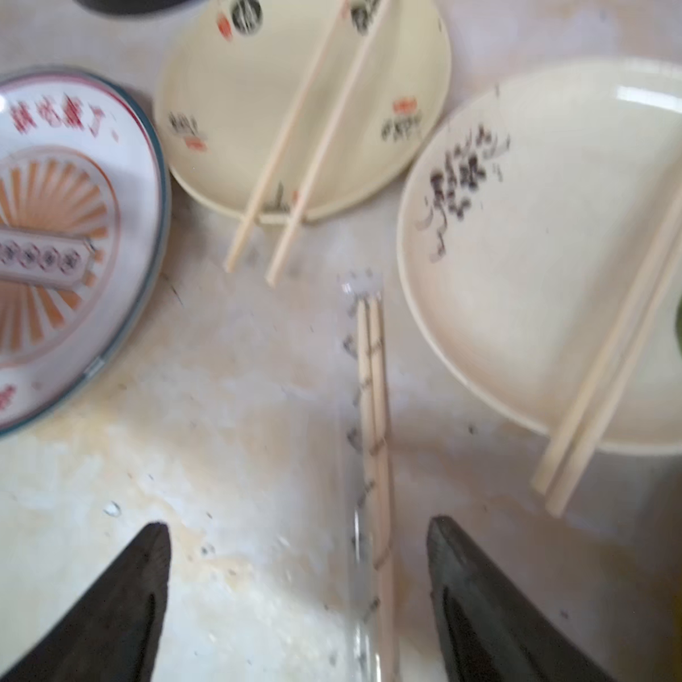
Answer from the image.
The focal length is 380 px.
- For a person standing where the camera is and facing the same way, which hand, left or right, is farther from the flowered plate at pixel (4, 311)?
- Right
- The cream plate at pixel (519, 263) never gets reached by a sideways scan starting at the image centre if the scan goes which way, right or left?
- Left
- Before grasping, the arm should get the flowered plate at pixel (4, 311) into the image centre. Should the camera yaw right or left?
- Left
